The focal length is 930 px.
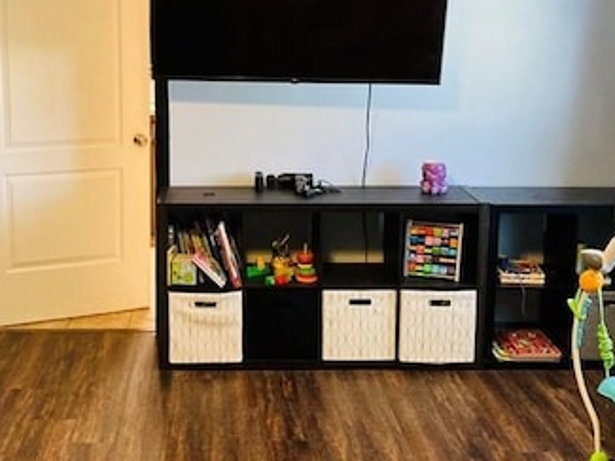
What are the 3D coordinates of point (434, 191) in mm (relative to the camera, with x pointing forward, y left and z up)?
(4104, -545, 170)

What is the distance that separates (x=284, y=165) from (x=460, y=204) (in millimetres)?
815

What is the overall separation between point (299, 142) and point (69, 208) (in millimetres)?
1208

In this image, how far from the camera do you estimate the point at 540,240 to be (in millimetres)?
4414

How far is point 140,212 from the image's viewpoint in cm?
466

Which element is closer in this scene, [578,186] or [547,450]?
[547,450]

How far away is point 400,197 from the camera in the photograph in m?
4.03

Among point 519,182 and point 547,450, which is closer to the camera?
point 547,450

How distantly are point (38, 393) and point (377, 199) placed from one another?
5.29ft

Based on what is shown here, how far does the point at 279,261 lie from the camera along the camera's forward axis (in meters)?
4.07

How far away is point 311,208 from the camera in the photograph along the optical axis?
12.6ft

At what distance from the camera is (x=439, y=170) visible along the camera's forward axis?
412 centimetres

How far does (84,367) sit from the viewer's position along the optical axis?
3.98 meters

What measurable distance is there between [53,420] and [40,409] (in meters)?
0.12

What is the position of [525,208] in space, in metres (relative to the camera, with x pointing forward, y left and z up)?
(3.99, -0.90, 0.09)

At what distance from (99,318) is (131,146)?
0.88 m

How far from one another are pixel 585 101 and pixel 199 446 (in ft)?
7.66

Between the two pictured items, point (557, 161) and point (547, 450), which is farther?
point (557, 161)

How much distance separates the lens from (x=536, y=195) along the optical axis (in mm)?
4159

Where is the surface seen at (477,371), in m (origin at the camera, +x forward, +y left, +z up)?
(4.13, -0.73, -0.60)

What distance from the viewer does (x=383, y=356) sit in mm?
4095
